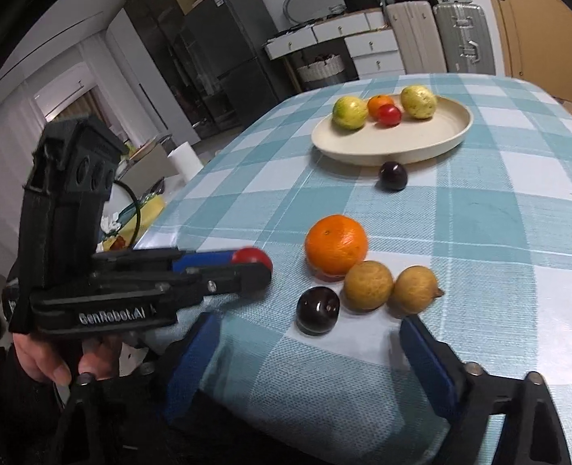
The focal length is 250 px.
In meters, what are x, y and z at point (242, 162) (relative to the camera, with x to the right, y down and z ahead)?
(-0.072, -0.114, 0.393)

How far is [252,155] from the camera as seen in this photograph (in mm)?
399

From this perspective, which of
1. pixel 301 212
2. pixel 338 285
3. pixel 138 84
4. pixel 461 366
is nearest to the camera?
pixel 461 366

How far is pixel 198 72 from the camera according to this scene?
2.068m

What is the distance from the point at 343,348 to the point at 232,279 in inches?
2.91

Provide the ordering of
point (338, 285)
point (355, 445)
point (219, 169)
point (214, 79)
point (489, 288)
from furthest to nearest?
point (214, 79) → point (219, 169) → point (338, 285) → point (489, 288) → point (355, 445)

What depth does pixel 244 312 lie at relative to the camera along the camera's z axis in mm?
171

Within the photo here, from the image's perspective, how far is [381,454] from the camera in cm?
7.2

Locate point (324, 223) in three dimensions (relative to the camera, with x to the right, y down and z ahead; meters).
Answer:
(0.024, -0.005, 0.154)

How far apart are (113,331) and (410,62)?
1838 millimetres

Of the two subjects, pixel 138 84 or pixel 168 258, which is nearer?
pixel 168 258

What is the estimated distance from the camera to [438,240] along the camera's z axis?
143mm

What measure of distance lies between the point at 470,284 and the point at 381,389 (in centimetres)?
7.8

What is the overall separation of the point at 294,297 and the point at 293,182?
0.148m

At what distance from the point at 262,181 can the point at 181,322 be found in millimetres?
192

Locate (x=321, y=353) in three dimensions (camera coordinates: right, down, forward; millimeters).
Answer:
(19, 67, 126)

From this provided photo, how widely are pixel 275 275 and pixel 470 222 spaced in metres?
0.150

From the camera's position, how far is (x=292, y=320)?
15.0cm

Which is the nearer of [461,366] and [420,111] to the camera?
[461,366]

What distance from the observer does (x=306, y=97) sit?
588mm

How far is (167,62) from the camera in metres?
2.030

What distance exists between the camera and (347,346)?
0.400 ft
